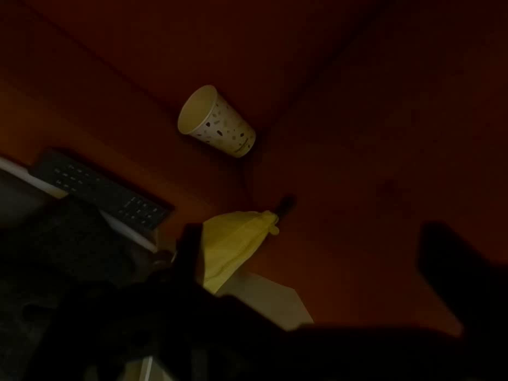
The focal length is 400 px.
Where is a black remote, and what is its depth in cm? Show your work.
Pixel: (57, 169)
Endpoints: (37, 160), (161, 221)
Span in pixels = sqrt((161 - 37)**2 + (221 - 160)**2) = 138 px
Actual span ~ 16.6 cm
Depth = focal length * actual span / span in pixels = 400 * 16.6 / 138 = 48.1 cm
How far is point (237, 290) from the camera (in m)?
0.847
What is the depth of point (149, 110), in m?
0.622
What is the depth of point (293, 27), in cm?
59.9
